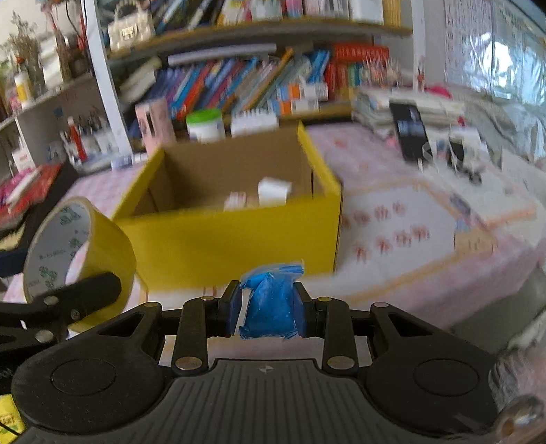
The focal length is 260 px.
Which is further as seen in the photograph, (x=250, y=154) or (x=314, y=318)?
(x=250, y=154)

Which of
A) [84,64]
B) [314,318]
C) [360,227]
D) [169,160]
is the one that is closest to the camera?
[314,318]

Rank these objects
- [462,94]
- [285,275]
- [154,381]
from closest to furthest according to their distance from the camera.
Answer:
[154,381]
[285,275]
[462,94]

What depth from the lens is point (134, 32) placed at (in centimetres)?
45.6

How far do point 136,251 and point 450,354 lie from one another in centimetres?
28.4

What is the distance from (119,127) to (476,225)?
85.3cm

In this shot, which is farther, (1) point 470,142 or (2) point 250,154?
(1) point 470,142

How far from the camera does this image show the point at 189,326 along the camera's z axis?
7.2cm

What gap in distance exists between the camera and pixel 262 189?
0.390 m

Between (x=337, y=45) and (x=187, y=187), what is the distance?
66.6 centimetres

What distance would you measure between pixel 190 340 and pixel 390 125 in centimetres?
65.2

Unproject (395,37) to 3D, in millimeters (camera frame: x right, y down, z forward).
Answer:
(430, -641, 657)

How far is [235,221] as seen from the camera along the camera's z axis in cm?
23.6

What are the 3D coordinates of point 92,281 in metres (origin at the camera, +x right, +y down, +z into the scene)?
(-0.090, 0.030, 0.104)

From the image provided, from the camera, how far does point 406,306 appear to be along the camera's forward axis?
260 millimetres

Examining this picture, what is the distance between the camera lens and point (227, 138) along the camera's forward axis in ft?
1.308

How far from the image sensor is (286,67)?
0.681 meters

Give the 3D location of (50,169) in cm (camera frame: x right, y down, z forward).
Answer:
(-69.6, -17.1, 57.7)

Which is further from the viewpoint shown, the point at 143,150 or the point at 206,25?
the point at 143,150

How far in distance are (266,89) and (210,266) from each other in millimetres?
618

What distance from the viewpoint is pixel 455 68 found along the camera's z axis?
0.925 meters

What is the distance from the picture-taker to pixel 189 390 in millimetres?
46

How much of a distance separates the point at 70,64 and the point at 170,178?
593 millimetres
